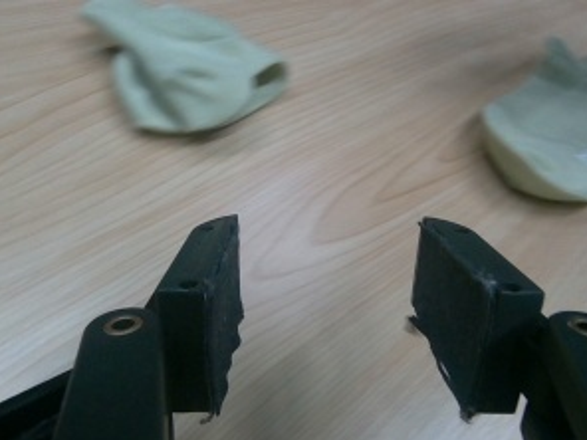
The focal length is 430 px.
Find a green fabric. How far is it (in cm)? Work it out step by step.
Pixel: (197, 76)
Edge pixels: (114, 66), (284, 66)
Apparent size = 284 - 114 = 170 px
Real size ≈ 7.6 cm
Distance = focal length · real size / apparent size = 430 · 7.6 / 170 = 19.2 cm
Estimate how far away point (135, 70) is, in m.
0.186
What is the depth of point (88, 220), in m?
0.150
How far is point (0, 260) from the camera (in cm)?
13.5
